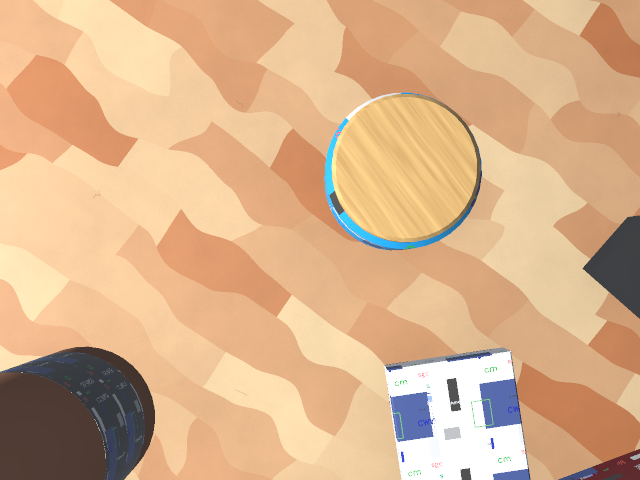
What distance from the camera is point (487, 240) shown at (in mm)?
679

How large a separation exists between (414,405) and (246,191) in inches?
6.57

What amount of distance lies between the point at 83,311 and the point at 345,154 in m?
0.212

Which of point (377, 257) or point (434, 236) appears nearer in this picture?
point (434, 236)

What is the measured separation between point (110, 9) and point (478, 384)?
1.059 feet

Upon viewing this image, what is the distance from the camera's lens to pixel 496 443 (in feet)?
2.122

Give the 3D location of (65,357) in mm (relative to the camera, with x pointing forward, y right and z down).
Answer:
(606, -141, 65)

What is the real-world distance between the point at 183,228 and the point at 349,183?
14.9cm

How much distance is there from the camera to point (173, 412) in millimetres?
677

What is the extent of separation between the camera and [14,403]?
450 millimetres

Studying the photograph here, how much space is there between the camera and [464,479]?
2.121ft

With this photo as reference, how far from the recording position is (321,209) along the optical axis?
26.76 inches

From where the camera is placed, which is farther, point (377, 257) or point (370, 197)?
point (377, 257)

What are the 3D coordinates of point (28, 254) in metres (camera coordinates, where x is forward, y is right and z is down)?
(0.679, -0.181, 0.009)

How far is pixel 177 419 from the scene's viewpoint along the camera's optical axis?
67.7 centimetres

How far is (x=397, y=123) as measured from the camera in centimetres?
57.1
